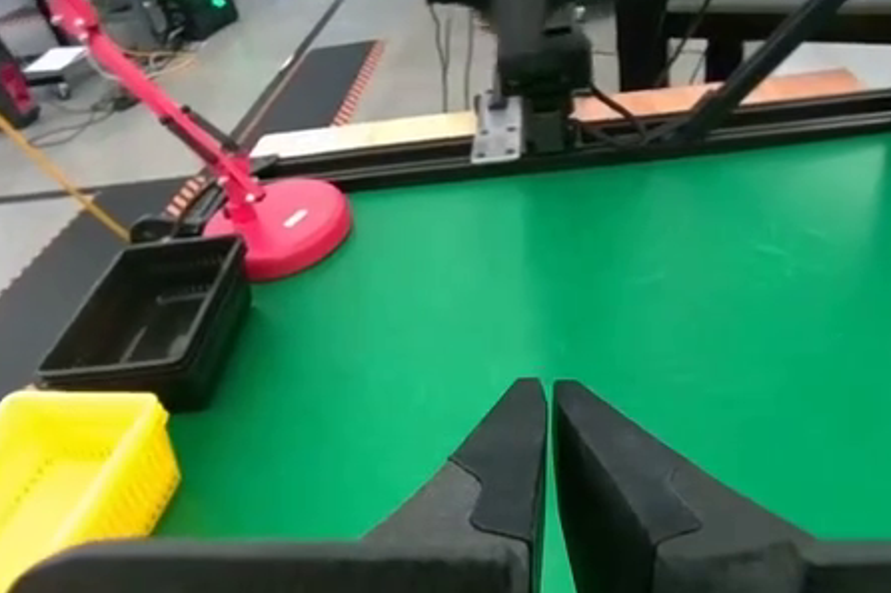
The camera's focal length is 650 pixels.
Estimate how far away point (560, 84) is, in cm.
63.7
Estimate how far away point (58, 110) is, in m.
3.654
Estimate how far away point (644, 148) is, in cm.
66.8
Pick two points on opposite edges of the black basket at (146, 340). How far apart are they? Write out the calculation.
Actual size: about 11.7 cm
Opposite edges: (84, 301), (237, 330)
Size in the image = sqrt((237 - 84)^2 + (330 - 301)^2) = 156 px
